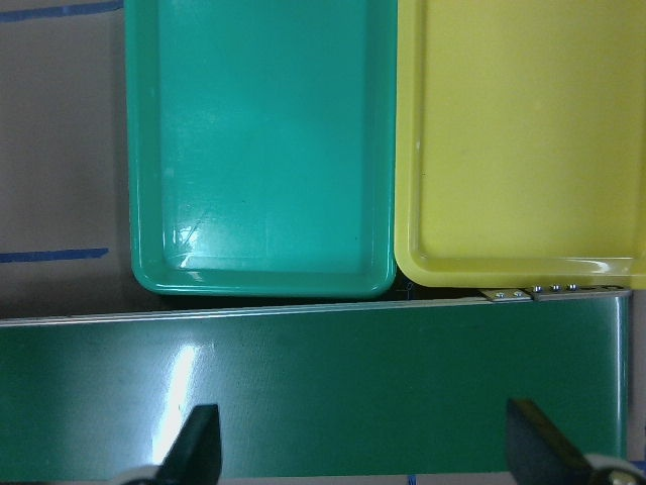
Query: Looking at this photo, what's the depth of the yellow tray at (x=525, y=132)?
Result: 43.9 centimetres
Query: Next, the distance between the point at (x=504, y=51) and the green tray at (x=263, y=152).
Result: 24.2 centimetres
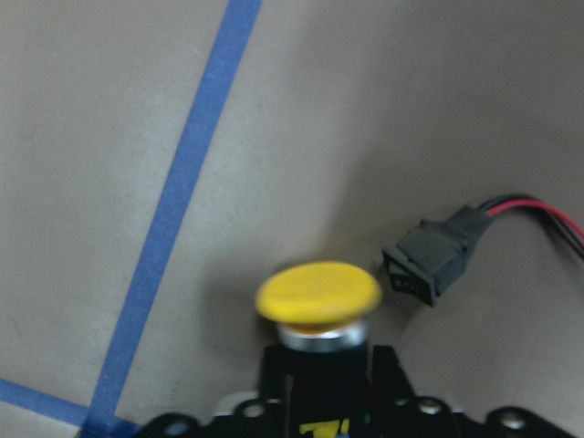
Query: Looking at this photo, what's the depth of the point at (x=334, y=176)?
Result: 15.1 centimetres
Query: Next, the distance between the point at (x=9, y=305) and the yellow button at (x=318, y=294).
Result: 11.6 centimetres
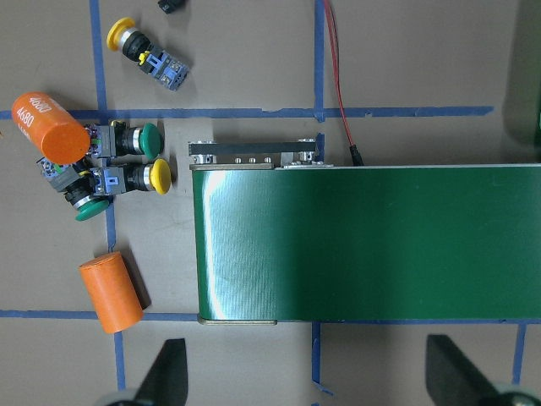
Query: Looking at this photo, what's the depth of the lone yellow button at (x=135, y=46)?
Result: 39.4 centimetres
Query: Next, the distance between the lone yellow button at (x=135, y=46) and the point at (x=25, y=233).
Result: 25.7 centimetres
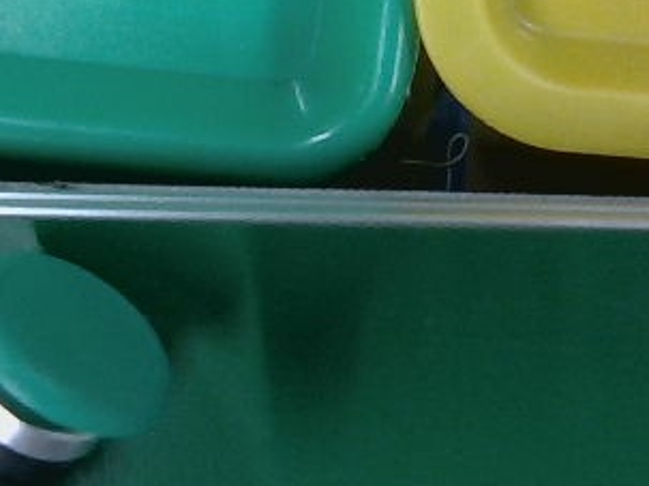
Query: Looking at this photo, what's the depth of the point at (x=61, y=78)?
Result: 23.3 centimetres
Query: Next, the distance between the point at (x=425, y=448) and the point at (x=61, y=78).
Result: 12.0 centimetres
